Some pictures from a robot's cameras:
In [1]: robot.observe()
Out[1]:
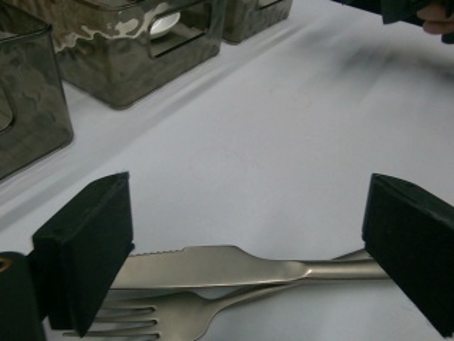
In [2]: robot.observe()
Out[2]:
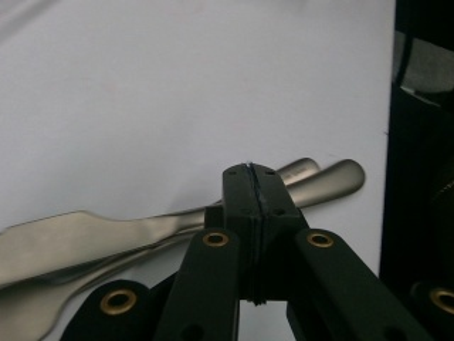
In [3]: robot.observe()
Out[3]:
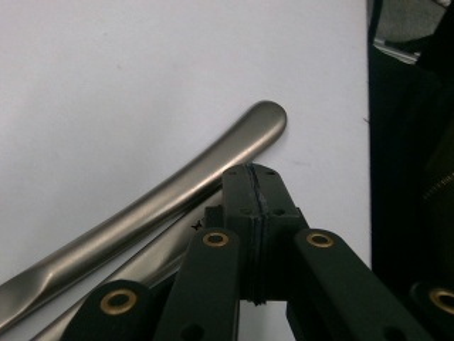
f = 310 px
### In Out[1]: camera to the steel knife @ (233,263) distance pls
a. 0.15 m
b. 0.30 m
a.

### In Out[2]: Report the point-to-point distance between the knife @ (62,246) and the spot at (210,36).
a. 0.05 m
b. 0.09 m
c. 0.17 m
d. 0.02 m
c.

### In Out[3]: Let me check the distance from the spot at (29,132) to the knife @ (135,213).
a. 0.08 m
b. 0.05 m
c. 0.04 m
b.

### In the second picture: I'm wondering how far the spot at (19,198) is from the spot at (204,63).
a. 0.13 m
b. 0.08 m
a.

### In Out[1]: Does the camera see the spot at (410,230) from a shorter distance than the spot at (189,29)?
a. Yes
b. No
a.

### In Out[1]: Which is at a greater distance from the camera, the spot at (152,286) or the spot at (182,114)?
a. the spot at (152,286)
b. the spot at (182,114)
b.

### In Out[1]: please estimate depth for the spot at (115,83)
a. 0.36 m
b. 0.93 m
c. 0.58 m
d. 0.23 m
d.

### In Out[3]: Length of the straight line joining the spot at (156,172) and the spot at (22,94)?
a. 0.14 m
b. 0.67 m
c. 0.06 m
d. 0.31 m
c.

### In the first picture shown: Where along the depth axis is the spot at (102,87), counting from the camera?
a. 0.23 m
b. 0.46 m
a.

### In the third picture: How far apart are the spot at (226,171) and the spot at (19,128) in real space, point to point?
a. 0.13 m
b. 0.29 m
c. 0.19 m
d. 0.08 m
d.

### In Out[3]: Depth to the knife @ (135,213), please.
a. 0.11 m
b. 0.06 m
a.

